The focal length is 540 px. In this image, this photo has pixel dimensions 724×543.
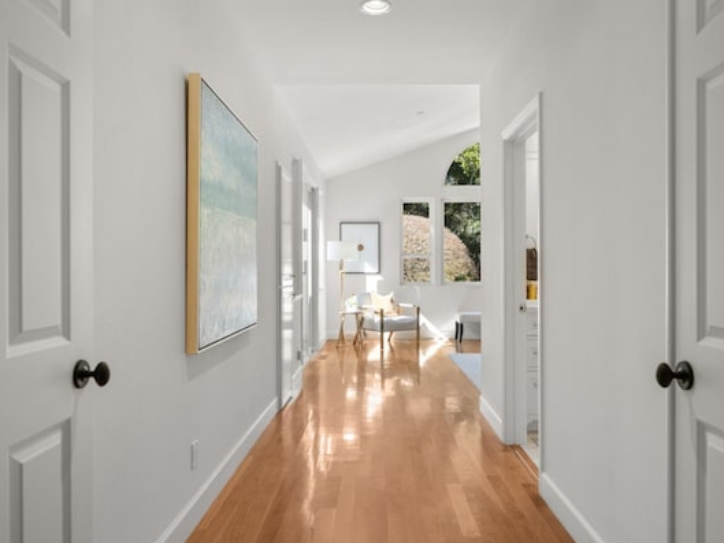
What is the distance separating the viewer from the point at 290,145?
5.16 m

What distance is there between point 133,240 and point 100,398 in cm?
52

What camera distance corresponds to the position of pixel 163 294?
6.77 ft

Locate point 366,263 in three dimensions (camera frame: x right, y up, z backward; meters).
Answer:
(0.07, 0.13, -8.94)

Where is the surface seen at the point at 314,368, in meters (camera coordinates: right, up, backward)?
(-0.55, -1.12, -6.17)

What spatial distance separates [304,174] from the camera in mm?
6396

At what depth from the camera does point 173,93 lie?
2.17 metres

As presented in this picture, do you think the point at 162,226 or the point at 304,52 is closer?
the point at 162,226

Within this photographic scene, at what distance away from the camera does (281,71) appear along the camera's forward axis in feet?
12.8

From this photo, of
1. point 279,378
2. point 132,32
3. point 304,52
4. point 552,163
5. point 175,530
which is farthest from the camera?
point 279,378

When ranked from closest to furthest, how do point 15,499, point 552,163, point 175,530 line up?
point 15,499, point 175,530, point 552,163

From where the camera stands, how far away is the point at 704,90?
129 centimetres

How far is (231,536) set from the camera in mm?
2259

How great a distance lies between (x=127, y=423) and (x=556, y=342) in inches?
72.4

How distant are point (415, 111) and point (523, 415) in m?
4.00

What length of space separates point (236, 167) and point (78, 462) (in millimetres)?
1927

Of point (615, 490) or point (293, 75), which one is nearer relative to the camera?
point (615, 490)

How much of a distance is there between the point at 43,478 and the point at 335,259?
22.9 ft

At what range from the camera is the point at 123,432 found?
1.72m

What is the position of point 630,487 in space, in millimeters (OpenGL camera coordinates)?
(882, -711, -1735)

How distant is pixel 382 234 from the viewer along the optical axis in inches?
353

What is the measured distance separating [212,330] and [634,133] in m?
1.90

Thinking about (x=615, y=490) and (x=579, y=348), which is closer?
(x=615, y=490)
